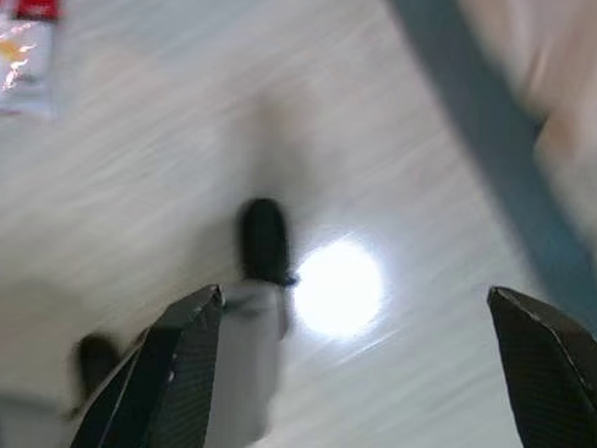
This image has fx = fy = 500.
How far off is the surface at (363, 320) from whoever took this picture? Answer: 60.1 centimeters
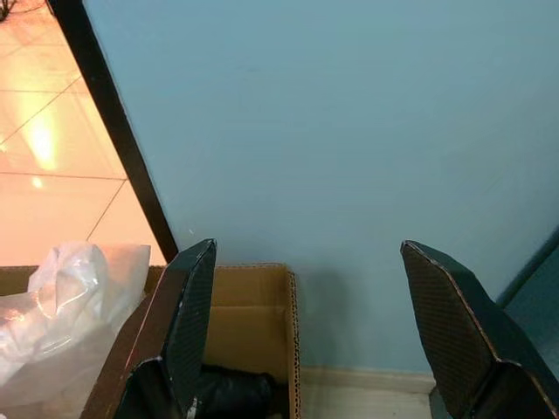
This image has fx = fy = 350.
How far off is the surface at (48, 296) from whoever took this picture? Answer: 24.5 centimeters
